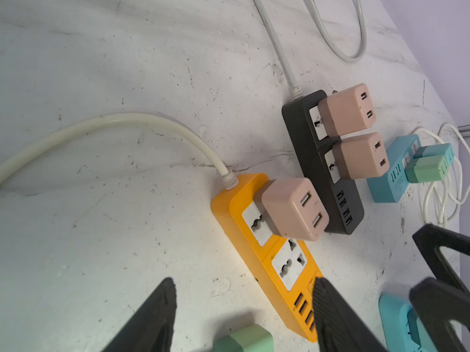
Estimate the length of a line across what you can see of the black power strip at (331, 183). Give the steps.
True span ~ 15.7 cm
Endpoints: (301, 97), (349, 234)
Span in the image = sqrt((349 - 301)**2 + (234 - 97)**2) = 145 px
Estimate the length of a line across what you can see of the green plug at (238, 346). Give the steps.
True span ~ 4.9 cm
Endpoints: (213, 346), (273, 346)
Span in the image = 273 - 213 = 60 px
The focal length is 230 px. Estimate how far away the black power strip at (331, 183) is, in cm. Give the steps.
Distance from the camera = focal length * true span / span in the image = 230 * 15.7 / 145 = 24.9 cm
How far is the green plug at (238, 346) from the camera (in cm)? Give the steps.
Distance from the camera = focal length * true span / span in the image = 230 * 4.9 / 60 = 18.8 cm
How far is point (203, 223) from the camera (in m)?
0.195
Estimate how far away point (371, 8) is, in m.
0.435
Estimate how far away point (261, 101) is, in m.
0.250
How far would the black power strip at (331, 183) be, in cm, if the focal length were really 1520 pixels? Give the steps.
Distance from the camera = focal length * true span / span in the image = 1520 * 15.7 / 145 = 164.6 cm
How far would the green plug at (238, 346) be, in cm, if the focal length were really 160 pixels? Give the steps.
Distance from the camera = focal length * true span / span in the image = 160 * 4.9 / 60 = 13.1 cm
